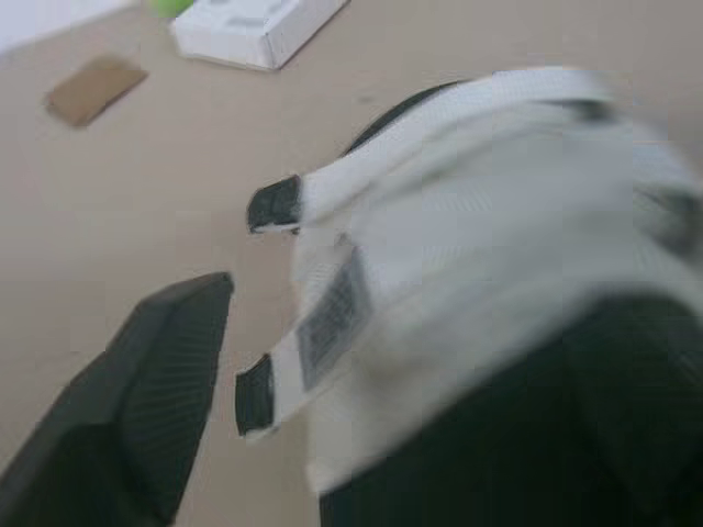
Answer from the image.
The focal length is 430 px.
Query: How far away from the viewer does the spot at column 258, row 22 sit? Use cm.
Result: It's about 32.4cm away.
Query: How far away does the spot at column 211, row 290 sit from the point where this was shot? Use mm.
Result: Depth: 91mm.
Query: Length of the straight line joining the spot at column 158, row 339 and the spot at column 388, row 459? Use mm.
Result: Roughly 58mm.
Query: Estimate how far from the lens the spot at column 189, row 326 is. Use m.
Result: Somewhere near 0.075m.
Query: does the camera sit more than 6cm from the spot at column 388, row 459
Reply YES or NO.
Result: YES
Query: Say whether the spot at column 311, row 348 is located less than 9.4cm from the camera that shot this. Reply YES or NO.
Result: NO
